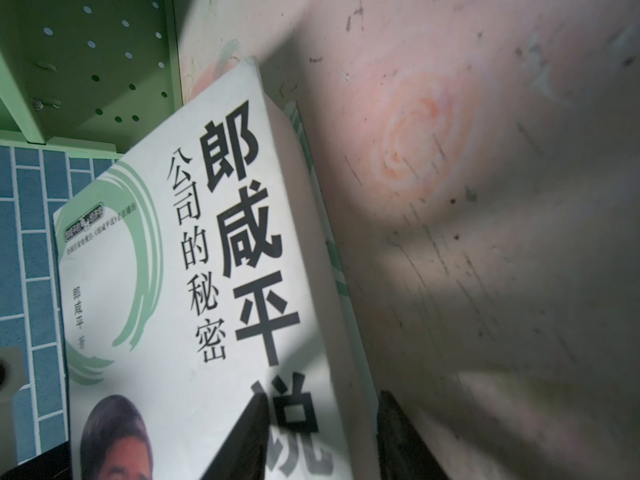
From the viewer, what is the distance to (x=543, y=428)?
0.070m

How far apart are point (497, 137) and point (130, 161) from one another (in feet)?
0.549

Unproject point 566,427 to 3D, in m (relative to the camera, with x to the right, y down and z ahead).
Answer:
(0.062, 0.044, 0.066)

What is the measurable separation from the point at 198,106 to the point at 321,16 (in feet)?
0.220

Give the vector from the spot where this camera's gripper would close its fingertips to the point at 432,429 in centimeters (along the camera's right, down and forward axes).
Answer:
(4.2, 0.9, 0.3)

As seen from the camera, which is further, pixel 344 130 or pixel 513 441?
pixel 344 130

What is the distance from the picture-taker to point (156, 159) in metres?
0.137

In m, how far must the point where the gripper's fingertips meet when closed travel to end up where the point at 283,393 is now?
0.014

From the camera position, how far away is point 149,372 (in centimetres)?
12.2

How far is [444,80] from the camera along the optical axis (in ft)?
0.281

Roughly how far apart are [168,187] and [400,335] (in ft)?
0.399

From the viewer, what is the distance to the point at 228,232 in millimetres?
109

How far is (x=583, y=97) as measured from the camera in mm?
63

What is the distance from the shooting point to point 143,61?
296mm

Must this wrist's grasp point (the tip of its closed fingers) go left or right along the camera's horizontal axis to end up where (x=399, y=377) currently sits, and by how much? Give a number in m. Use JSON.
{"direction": "right", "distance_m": 0.032}

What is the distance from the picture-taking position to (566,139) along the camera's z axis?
2.57 inches

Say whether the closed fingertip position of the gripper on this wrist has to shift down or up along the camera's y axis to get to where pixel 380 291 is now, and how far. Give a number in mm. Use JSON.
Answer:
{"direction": "up", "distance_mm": 35}

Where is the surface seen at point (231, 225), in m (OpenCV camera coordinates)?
(-0.035, -0.005, 0.109)

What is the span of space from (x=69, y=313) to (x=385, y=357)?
0.590 feet

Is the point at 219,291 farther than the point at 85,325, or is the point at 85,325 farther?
the point at 85,325

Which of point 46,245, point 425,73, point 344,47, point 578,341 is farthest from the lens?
point 46,245

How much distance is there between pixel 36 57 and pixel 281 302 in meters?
0.321

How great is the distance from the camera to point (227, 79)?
0.376 ft

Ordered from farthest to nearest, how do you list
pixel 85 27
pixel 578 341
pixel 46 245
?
pixel 46 245, pixel 85 27, pixel 578 341

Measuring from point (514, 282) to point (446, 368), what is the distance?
3.5cm

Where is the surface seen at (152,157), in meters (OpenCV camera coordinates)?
(-0.085, -0.039, 0.139)

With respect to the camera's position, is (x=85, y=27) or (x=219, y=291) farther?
(x=85, y=27)
